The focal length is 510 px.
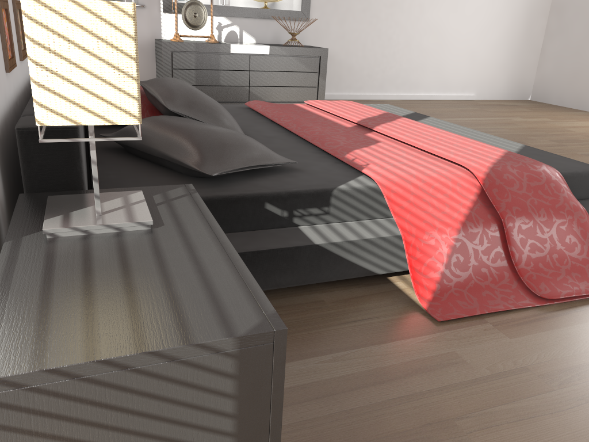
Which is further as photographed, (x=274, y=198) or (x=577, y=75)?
(x=577, y=75)

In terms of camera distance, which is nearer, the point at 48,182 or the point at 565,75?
the point at 48,182

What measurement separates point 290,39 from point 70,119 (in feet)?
15.8

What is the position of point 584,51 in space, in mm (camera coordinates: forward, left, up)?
(6436, -3654, 2137)

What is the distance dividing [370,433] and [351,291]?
0.64 metres

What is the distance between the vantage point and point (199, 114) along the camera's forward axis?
2.14 meters

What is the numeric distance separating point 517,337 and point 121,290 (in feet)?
3.91

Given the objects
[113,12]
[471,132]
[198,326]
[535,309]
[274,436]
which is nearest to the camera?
[198,326]

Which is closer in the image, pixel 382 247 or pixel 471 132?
pixel 382 247

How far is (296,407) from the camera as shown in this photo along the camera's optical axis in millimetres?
1179

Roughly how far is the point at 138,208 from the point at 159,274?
0.90ft

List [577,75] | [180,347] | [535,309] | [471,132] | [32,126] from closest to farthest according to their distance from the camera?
[180,347]
[32,126]
[535,309]
[471,132]
[577,75]

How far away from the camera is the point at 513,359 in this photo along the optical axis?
4.59 ft

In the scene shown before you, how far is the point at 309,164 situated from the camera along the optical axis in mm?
2014

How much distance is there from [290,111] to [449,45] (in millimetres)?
4326

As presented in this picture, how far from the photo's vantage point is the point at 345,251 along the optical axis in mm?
1635

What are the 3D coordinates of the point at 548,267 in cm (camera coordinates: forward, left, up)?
(180, -90, -16)

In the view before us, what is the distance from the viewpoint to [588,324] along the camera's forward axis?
1.60 metres

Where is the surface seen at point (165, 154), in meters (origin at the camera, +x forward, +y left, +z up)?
(1.76, 0.44, 0.23)

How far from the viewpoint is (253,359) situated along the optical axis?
28.3 inches

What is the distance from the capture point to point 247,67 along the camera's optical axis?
5083 mm

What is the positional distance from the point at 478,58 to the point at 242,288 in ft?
22.3

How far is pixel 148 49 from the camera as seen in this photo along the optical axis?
5.21 m
